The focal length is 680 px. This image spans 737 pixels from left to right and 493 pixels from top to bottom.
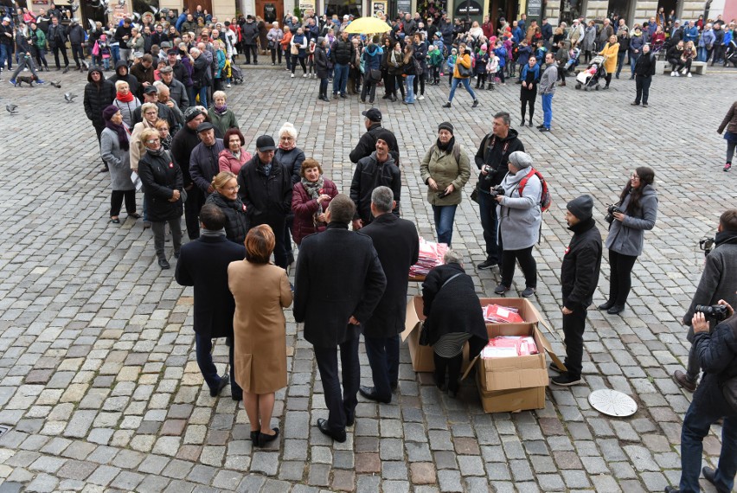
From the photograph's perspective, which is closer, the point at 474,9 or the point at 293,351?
the point at 293,351

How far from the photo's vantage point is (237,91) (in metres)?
19.1

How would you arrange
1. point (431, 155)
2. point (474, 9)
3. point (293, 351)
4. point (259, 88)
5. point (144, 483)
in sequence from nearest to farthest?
point (144, 483), point (293, 351), point (431, 155), point (259, 88), point (474, 9)

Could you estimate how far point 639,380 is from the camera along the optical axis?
601cm

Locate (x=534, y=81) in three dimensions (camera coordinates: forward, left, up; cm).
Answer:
(1487, -364, 362)

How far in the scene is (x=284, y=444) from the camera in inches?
203

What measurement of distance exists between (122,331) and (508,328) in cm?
374

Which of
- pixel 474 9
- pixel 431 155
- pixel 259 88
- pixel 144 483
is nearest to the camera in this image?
pixel 144 483

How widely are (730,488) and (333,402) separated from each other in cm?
282

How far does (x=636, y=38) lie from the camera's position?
76.5ft

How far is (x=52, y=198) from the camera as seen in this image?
1040cm

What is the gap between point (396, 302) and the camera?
209 inches

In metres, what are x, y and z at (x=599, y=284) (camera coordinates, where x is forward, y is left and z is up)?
(7.89, -2.70, -0.44)

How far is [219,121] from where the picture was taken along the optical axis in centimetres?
943

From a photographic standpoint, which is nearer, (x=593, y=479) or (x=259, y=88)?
(x=593, y=479)

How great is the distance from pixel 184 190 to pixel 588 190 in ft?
21.5

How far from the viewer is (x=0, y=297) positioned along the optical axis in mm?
7316

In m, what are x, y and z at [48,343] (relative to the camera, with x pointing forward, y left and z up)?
(6.45, 3.04, -0.93)

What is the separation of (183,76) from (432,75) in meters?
8.66

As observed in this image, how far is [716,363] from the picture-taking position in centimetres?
419

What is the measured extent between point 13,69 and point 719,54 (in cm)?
2603

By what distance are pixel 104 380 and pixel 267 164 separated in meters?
2.71

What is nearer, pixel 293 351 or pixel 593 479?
pixel 593 479
